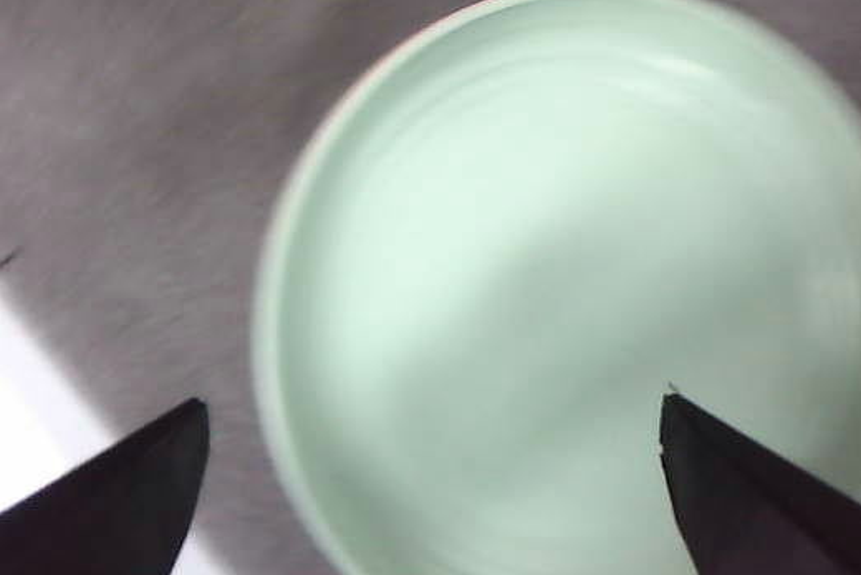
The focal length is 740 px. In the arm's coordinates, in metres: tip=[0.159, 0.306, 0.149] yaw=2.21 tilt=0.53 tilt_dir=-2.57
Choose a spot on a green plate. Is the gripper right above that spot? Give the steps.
Green plate: at (588, 227)
Where the gripper would land: (419, 392)
Gap right in the picture ≈ 0.056 m
Gap up in the picture ≈ 0.055 m
Picture right, in the arm's axes = (cos(yaw), sin(yaw)) = (cos(2.21), sin(2.21)) = (-0.597, 0.803)
Picture up, in the arm's axes = (-sin(yaw), cos(yaw)) = (-0.803, -0.597)
Move = gap right × picture right + gap up × picture up = 0.056 × (-0.597, 0.803) + 0.055 × (-0.803, -0.597) = (-0.078, 0.012) m
New position = tip + move = (0.159, 0.306) + (-0.078, 0.012) = (0.081, 0.318) m
Length of the move = √((-0.078)² + 0.012²) = 0.079 m
Lined up (within 0.02 m)? 0.079 ≥ 0.02, so no
